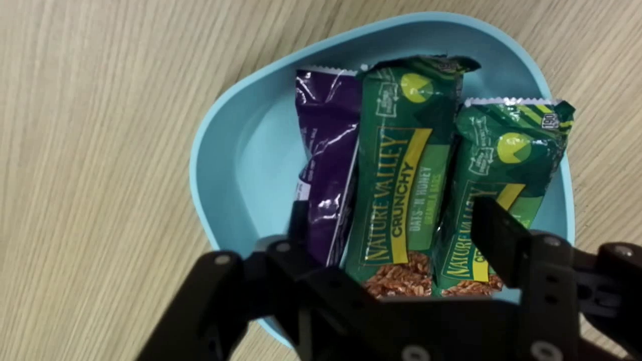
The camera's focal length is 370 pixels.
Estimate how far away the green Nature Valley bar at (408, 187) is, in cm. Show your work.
Real size ≈ 9.9 cm
Endpoints: (402, 263), (420, 55)
Size in the image = √((420 − 402)² + (263 − 55)²) = 209 px
Distance from the camera = focal length × real size ÷ size in the image = 370 × 9.9 ÷ 209 = 17.5 cm
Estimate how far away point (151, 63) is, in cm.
20.2
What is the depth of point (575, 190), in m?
0.21
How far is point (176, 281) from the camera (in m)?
0.25
